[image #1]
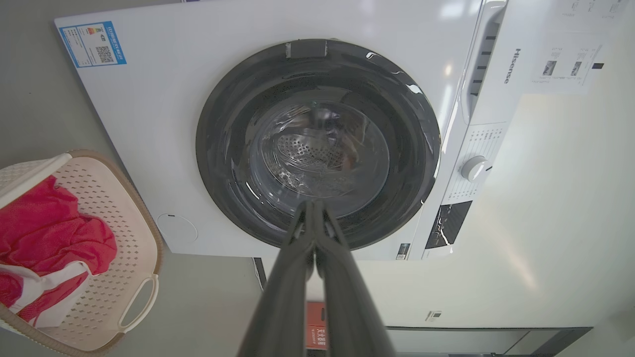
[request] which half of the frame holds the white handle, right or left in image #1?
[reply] left
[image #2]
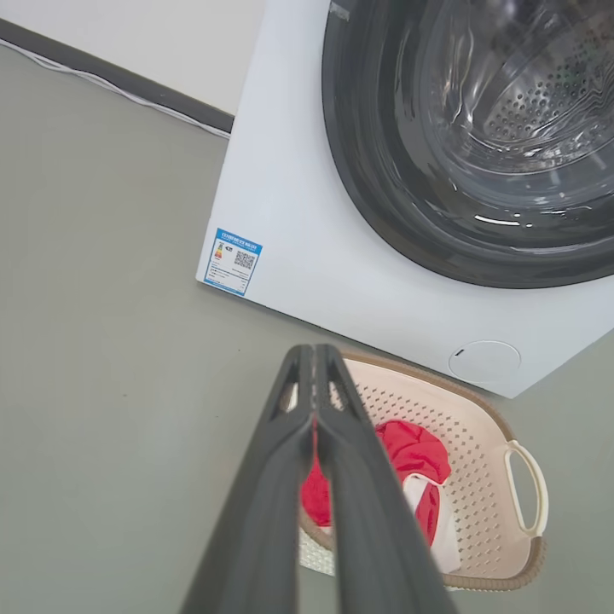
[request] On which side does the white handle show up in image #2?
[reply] right
